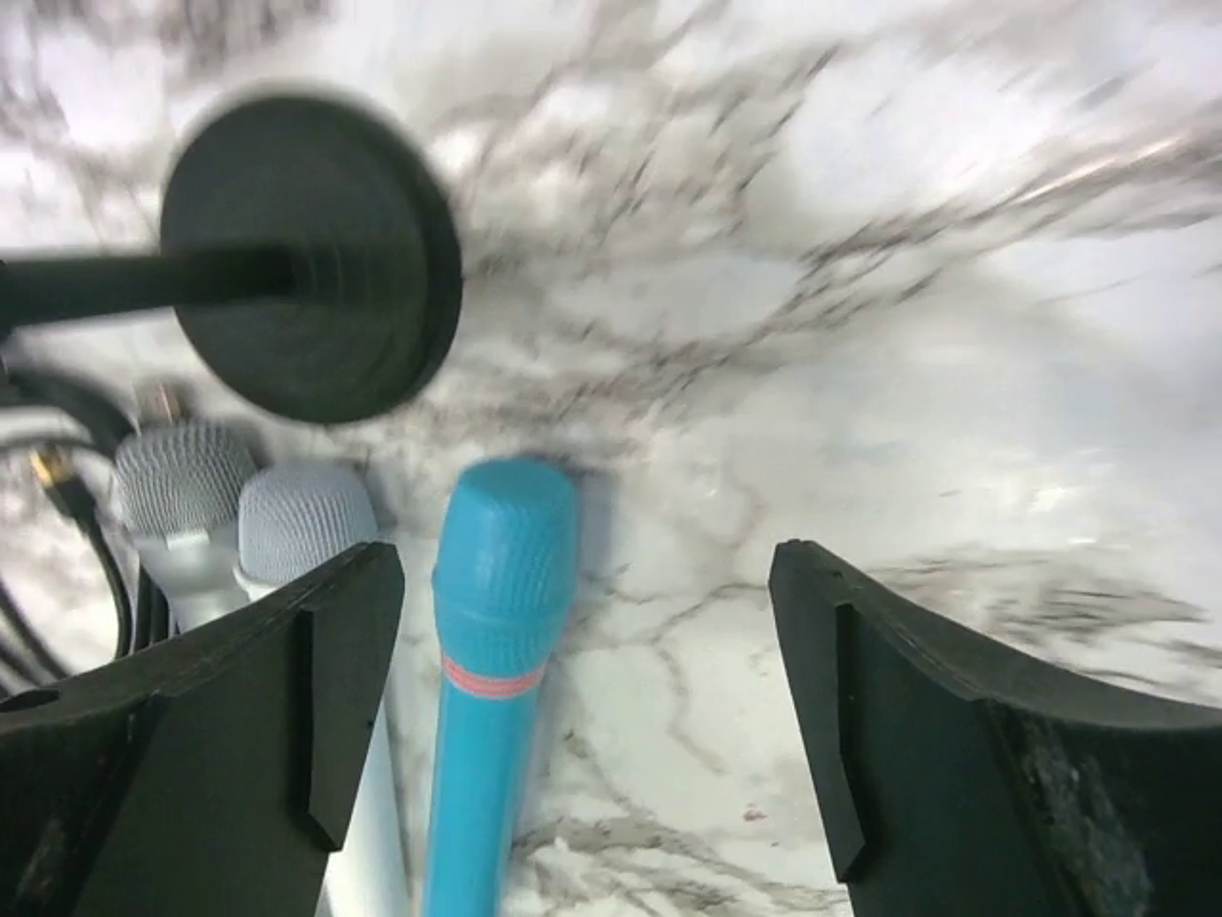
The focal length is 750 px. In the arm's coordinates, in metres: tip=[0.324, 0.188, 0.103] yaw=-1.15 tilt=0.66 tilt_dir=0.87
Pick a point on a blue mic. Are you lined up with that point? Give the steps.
Blue mic: pixel (506, 554)
Going straight down, the gripper lands at: (692, 442)
Offset right in the picture ≈ -0.045 m
Offset up in the picture ≈ -0.026 m
Picture right, in the arm's axes = (cos(yaw), sin(yaw)) = (cos(-1.15), sin(-1.15)) = (0.408, -0.913)
Picture up, in the arm's axes = (-sin(yaw), cos(yaw)) = (0.913, 0.408)
Move = offset right × picture right + offset up × picture up = -0.045 × (0.408, -0.913) + (-0.026) × (0.913, 0.408) = (-0.042, 0.030) m
Goal = tip + move = (0.324, 0.188) + (-0.042, 0.030) = (0.282, 0.218) m
Distance to move = √((-0.042)² + 0.030²) = 0.052 m
Lined up (within 0.02 m)? 0.052 ≥ 0.02, so no
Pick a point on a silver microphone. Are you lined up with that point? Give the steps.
Silver microphone: pixel (180, 472)
Going straight down, the gripper lands at: (692, 442)
Offset right in the picture ≈ -0.165 m
Offset up in the picture ≈ -0.012 m
Picture right, in the arm's axes = (cos(yaw), sin(yaw)) = (cos(-1.15), sin(-1.15)) = (0.408, -0.913)
Picture up, in the arm's axes = (-sin(yaw), cos(yaw)) = (0.913, 0.408)
Move = offset right × picture right + offset up × picture up = -0.165 × (0.408, -0.913) + (-0.012) × (0.913, 0.408) = (-0.078, 0.146) m
Goal = tip + move = (0.324, 0.188) + (-0.078, 0.146) = (0.246, 0.334) m
Distance to move = √((-0.078)² + 0.146²) = 0.166 m
Lined up (within 0.02 m)? 0.166 ≥ 0.02, so no
